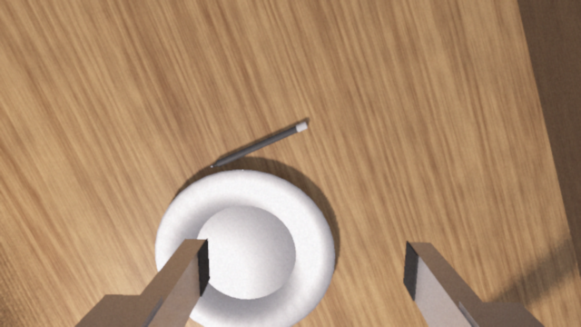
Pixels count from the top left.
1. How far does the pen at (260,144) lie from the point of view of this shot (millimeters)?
412mm.
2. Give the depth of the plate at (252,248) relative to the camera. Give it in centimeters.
44.6cm.
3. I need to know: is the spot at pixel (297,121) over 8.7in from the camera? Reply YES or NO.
YES.
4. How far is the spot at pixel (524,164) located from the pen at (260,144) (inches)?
13.1in.
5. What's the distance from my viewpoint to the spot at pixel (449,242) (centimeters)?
44.1cm.
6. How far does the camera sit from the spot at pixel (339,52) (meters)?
0.396m.
